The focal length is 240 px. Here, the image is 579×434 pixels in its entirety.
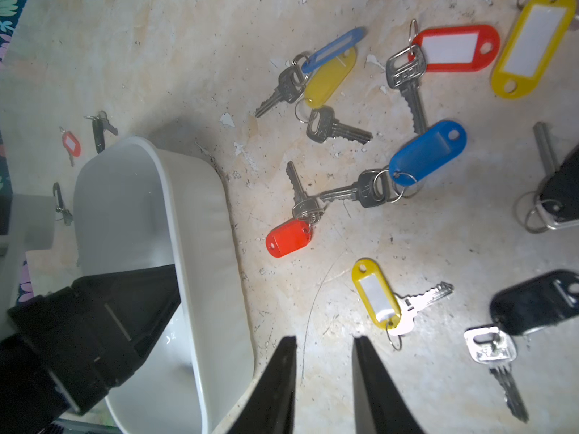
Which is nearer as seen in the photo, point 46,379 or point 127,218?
point 46,379

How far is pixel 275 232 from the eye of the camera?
211 millimetres

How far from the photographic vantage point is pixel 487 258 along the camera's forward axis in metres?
0.132

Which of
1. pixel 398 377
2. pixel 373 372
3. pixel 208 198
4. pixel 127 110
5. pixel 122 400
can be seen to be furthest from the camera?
pixel 127 110

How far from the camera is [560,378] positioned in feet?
0.390

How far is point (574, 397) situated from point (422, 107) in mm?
172

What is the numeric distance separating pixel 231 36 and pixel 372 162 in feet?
0.561

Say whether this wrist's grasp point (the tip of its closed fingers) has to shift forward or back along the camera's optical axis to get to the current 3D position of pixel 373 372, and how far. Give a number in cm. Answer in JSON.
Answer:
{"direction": "back", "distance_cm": 2.3}

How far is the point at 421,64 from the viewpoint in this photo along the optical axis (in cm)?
14.1

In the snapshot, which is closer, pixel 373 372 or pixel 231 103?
pixel 373 372

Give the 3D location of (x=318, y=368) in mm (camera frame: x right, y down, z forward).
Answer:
(26, 117, 202)

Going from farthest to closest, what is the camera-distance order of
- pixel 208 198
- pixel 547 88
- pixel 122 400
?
pixel 122 400 → pixel 208 198 → pixel 547 88

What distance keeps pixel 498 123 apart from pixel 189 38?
27.8 centimetres

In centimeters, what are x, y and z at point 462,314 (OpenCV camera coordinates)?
(10.8, 5.6, 14.2)

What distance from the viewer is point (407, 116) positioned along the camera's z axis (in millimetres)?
150

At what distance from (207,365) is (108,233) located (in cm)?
18.7

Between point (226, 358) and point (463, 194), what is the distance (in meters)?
0.205

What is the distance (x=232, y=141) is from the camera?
0.764 ft

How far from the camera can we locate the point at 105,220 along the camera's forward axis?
0.278 m

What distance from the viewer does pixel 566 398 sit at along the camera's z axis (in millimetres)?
118

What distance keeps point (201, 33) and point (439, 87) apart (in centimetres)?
22.5

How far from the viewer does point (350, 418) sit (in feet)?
0.625

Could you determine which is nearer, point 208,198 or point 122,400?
point 208,198

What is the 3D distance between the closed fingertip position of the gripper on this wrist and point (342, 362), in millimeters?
115

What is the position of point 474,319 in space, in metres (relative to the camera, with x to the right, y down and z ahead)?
(0.113, 0.058, 0.139)

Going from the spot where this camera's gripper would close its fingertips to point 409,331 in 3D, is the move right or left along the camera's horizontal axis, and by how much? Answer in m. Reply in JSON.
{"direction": "right", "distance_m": 0.072}

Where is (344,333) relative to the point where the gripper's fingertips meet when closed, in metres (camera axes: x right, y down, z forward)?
(0.033, 0.035, 0.091)
